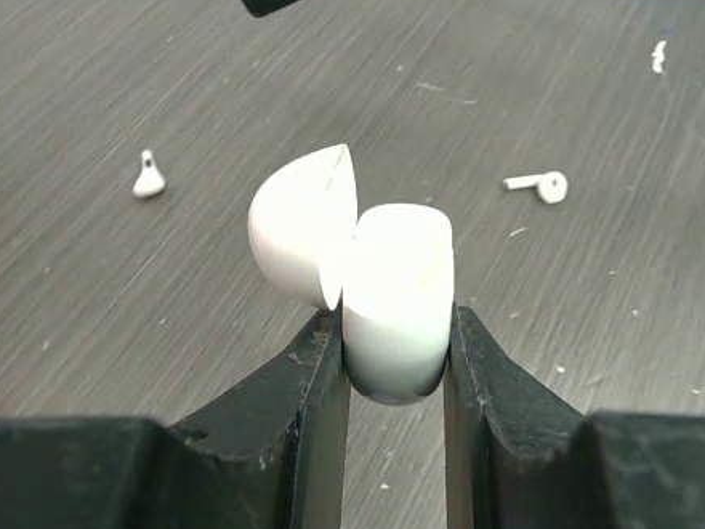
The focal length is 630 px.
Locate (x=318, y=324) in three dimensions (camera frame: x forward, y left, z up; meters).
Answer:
(0.127, 0.007, -0.012)

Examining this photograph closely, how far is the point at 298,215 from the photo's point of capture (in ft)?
0.376

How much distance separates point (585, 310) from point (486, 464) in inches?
9.80

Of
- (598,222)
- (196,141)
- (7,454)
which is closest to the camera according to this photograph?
(7,454)

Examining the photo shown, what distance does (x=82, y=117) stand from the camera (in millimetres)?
381

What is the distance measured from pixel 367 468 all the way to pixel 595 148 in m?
0.216

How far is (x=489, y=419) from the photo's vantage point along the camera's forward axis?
3.12 inches

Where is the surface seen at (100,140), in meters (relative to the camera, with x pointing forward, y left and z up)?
(0.371, 0.145, 0.072)

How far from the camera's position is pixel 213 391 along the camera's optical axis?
0.949 ft

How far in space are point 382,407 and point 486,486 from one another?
216 mm

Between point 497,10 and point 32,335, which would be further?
point 497,10

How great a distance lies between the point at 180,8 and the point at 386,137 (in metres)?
0.183

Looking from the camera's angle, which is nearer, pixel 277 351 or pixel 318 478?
pixel 318 478

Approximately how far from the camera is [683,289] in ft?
0.980

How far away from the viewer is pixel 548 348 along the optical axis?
28.8 cm

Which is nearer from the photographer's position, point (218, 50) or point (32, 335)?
point (32, 335)

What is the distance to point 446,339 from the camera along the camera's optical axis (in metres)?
0.117

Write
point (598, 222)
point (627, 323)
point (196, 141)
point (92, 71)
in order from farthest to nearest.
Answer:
point (92, 71)
point (196, 141)
point (598, 222)
point (627, 323)

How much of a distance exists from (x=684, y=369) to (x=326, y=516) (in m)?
0.236

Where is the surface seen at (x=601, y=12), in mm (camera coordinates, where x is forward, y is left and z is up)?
(406, -168, 171)

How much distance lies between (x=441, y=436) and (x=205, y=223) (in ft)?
0.536

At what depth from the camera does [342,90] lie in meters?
0.381

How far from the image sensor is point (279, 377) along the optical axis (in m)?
0.099
